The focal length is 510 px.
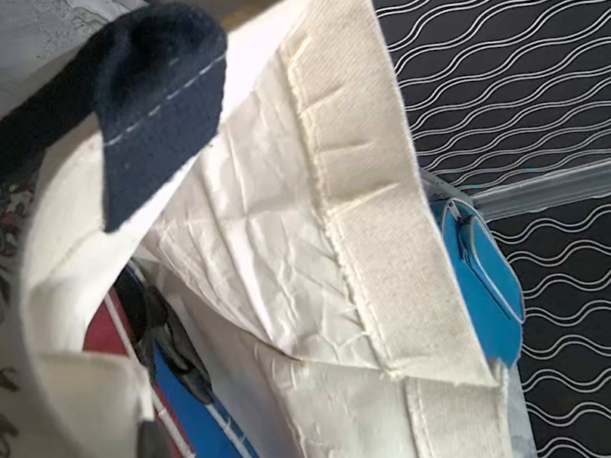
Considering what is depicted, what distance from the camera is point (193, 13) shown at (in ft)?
0.316

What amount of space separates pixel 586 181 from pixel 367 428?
2.480 feet

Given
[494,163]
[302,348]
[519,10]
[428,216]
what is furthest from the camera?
[494,163]

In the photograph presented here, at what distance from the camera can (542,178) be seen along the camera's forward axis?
0.947 metres

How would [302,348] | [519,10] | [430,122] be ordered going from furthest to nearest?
1. [430,122]
2. [519,10]
3. [302,348]

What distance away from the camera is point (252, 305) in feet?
0.868

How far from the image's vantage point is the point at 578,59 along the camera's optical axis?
67.1 cm

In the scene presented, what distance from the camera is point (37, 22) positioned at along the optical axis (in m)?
0.325

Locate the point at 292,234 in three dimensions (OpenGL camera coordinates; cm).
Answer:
(-0.8, -0.2, -24.2)

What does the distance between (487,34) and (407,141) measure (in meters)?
0.438

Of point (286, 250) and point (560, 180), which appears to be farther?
point (560, 180)

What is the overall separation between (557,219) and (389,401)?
75.7 cm

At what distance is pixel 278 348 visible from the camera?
0.277m

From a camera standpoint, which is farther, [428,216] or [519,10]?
[519,10]

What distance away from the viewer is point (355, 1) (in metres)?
0.182

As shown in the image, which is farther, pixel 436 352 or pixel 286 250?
pixel 436 352

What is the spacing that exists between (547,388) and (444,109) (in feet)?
1.423

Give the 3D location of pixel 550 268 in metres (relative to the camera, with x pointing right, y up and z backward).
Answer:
(0.349, -0.049, -0.953)

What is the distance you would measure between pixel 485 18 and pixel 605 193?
450mm

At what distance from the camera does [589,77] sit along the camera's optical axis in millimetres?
703

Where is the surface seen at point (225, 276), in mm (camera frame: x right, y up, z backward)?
(-40, -22, -256)

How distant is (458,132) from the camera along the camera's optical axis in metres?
0.787

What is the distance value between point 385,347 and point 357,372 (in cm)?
1.9
